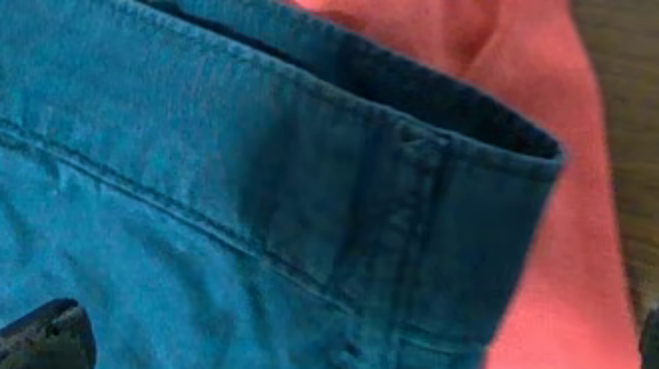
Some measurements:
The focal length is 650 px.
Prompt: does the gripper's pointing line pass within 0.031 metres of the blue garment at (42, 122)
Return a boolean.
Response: False

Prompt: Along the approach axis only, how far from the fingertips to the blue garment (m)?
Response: 0.064 metres.

